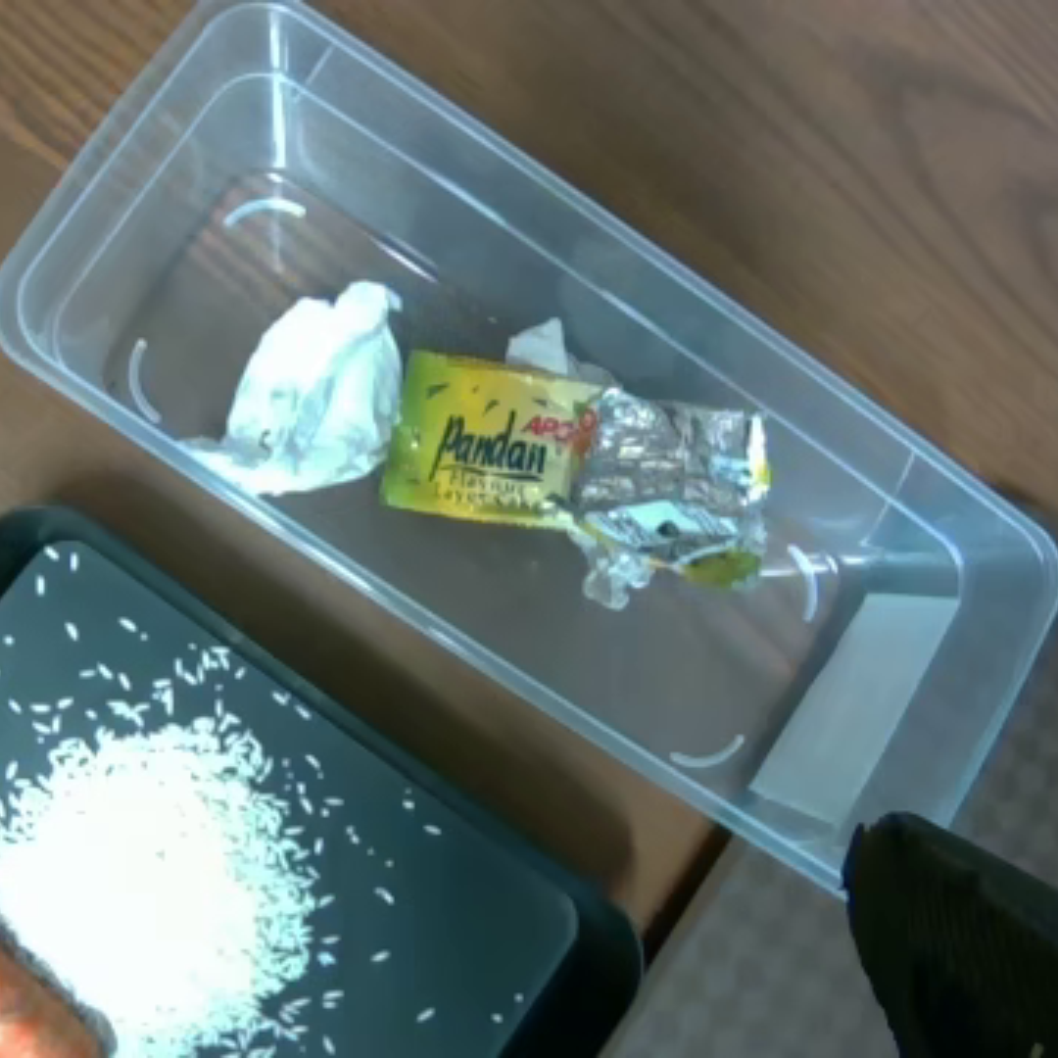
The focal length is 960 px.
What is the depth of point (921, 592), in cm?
34.6
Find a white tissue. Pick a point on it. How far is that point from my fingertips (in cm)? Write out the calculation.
Where the fingertips would meet: at (388, 868), depth ~ 9.5 cm
White tissue: at (315, 395), depth ~ 32.6 cm
Forward = object depth - fingertip depth = 32.6 - 9.5 = 23.1 cm
Right of the fingertips ~ -2.7 cm
Down from the fingertips ~ -8.0 cm
Total distance = sqrt(forward**2 + right**2 + down**2) = sqrt(23.1**2 + (-2.7)**2 + (-8.0)**2) = 24.6 cm
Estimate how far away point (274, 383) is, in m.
0.328
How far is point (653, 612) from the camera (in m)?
0.380
